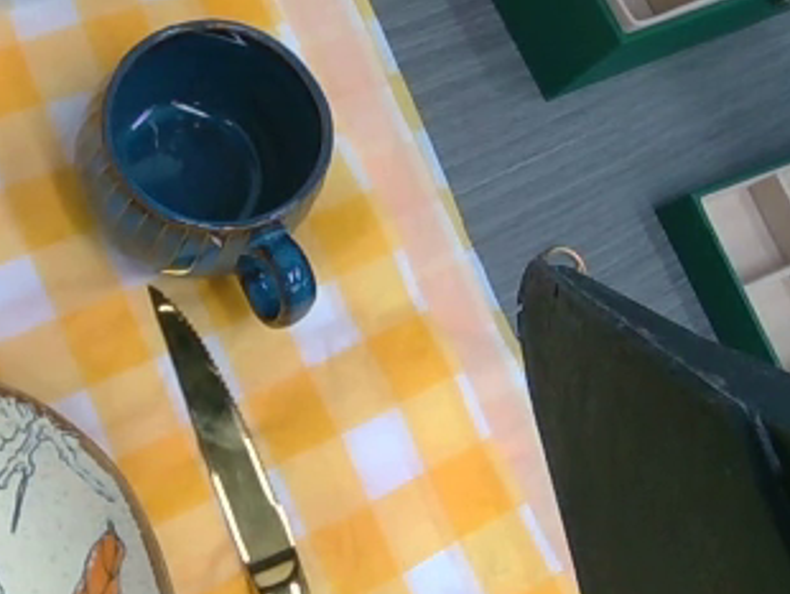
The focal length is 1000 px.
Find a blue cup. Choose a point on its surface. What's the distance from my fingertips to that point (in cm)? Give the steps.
Where the fingertips would meet: pixel (229, 281), depth ≈ 14.9 cm
Blue cup: pixel (207, 138), depth ≈ 38.4 cm
Forward = object depth - fingertip depth = 38.4 - 14.9 = 23.5 cm
Right of the fingertips ≈ -1.4 cm
Down from the fingertips ≈ -2.6 cm
Straight-line distance = √(forward² + right² + down²) = √(23.5² + (-1.4)² + (-2.6)²) = 23.7 cm
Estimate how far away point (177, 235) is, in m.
0.317
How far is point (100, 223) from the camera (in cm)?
36.5
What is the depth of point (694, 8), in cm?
40.0
